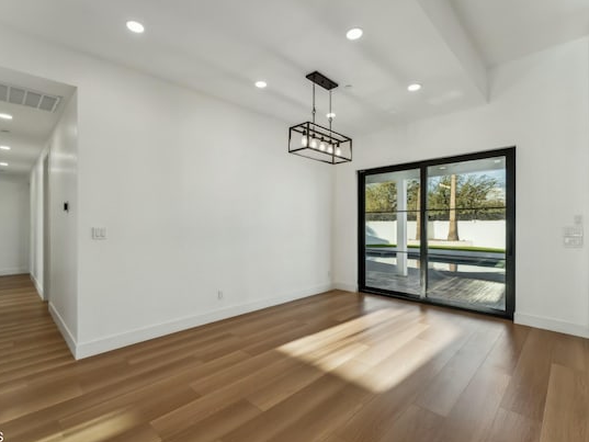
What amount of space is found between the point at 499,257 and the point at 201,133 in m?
4.59

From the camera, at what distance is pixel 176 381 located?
2420 millimetres

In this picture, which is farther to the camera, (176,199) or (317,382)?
(176,199)

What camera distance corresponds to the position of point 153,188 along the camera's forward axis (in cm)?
335

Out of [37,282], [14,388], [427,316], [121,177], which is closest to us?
[14,388]

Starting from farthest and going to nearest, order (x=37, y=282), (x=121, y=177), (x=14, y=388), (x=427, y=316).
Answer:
1. (x=37, y=282)
2. (x=427, y=316)
3. (x=121, y=177)
4. (x=14, y=388)

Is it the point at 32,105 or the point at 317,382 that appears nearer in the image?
the point at 317,382

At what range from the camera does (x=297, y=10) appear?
8.11 ft

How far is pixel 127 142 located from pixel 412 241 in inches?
184

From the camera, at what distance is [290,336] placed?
139 inches

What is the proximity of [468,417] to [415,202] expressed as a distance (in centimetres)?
371

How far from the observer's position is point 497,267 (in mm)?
4486

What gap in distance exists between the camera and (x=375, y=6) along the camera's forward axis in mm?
2438

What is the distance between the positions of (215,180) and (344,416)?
10.2 ft

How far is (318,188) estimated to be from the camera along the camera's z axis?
589 cm

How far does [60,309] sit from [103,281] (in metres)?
1.30

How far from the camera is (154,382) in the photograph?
240 cm

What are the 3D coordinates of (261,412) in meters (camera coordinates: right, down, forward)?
(-0.24, 1.37, 2.05)

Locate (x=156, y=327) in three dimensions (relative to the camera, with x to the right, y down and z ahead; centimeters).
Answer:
(-165, 127, 334)

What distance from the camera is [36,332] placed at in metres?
3.43

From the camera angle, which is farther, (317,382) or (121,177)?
(121,177)

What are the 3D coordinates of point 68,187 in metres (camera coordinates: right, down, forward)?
(-2.60, -0.39, 3.17)

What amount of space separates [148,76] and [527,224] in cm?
519
